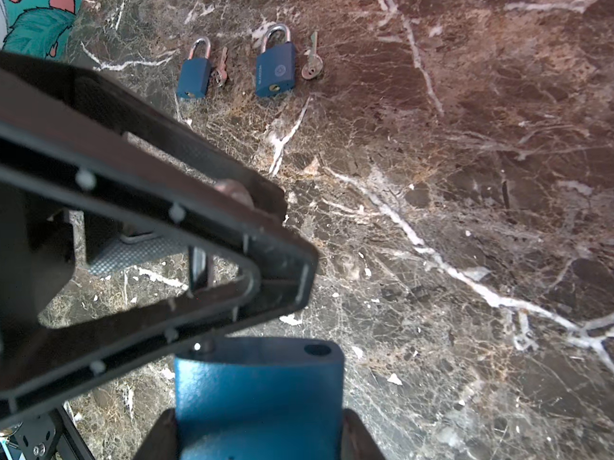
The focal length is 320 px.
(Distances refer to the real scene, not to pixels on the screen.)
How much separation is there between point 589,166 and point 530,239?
48 mm

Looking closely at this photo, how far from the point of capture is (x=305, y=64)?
296mm

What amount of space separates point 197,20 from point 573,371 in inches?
17.23

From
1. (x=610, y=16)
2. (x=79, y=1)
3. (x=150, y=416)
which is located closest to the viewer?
(x=610, y=16)

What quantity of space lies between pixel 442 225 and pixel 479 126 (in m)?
0.07

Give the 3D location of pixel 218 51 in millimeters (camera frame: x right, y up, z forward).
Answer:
(-98, 181, 343)

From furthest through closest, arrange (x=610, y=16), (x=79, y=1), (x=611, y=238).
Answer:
(x=79, y=1)
(x=610, y=16)
(x=611, y=238)

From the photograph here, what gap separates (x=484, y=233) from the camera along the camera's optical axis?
0.736 ft

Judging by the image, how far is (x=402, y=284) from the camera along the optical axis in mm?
235

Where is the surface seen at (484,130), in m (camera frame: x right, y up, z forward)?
(0.114, 0.061, 0.236)

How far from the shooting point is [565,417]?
194 mm

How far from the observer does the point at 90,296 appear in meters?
0.35

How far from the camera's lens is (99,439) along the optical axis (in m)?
0.31

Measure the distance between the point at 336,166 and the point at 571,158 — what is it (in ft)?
0.46

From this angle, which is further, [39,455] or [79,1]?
[79,1]

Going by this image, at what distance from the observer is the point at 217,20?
1.154 feet

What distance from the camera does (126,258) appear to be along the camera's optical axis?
115 millimetres

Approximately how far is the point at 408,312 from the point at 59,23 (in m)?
0.69

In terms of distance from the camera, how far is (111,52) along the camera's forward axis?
1.389 feet

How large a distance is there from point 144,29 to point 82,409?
0.46 metres

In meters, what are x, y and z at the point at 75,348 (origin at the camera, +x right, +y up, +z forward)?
(-0.048, -0.023, 0.058)

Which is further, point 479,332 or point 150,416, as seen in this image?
point 150,416

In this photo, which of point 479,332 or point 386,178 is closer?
point 479,332
